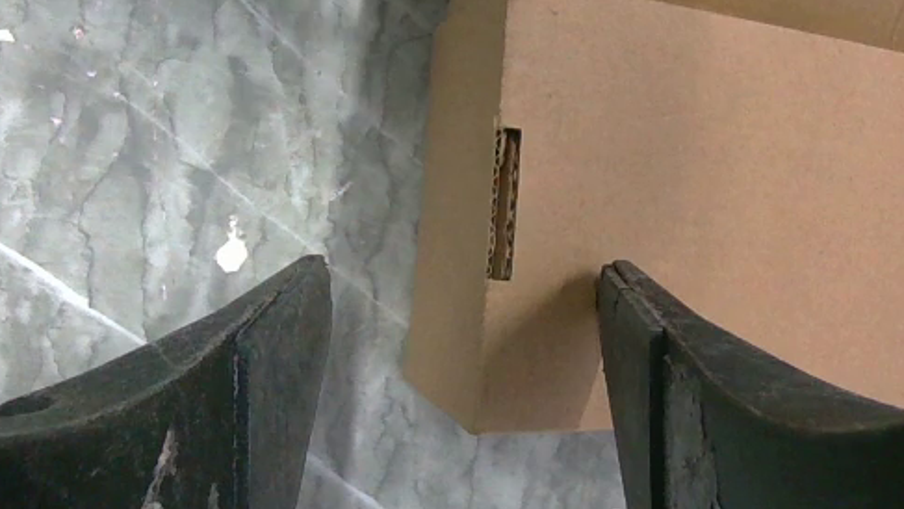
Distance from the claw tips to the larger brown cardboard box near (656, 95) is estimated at 2.1 inches.
